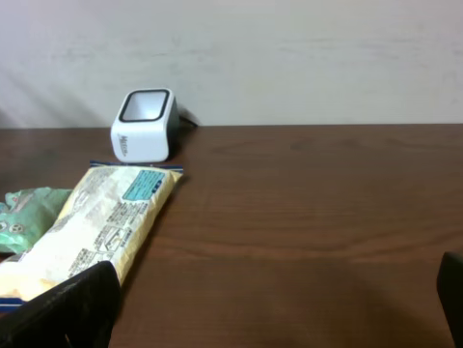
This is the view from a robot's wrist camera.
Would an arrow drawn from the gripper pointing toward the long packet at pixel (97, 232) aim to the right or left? Left.
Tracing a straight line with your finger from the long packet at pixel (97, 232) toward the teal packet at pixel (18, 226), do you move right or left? Left.
